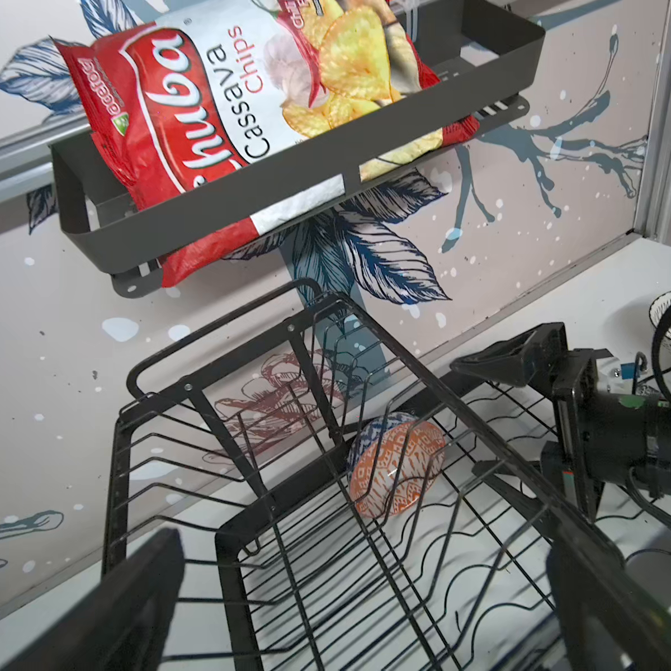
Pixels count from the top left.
* **the dish rack at (450, 609) approach depth from fingertips:** 5.4 inches
* **the dish rack at (450, 609) offset from gripper (L/R):** right: 3.3 inches
* **Hand cam up/down from the gripper axis for the dish rack at (450, 609):** down
